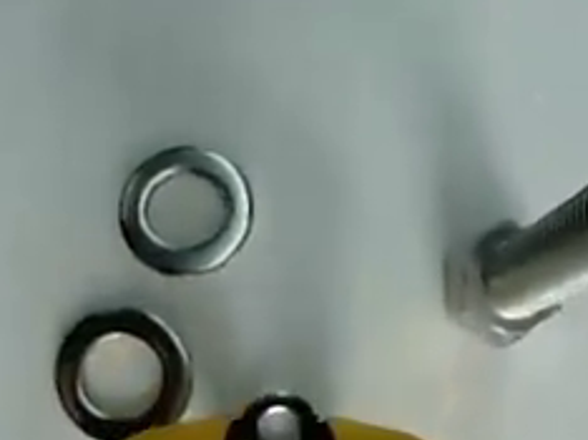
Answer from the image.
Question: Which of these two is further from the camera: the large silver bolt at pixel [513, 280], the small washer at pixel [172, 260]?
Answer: The small washer

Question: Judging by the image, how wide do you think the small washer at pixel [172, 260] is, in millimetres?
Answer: 35 mm

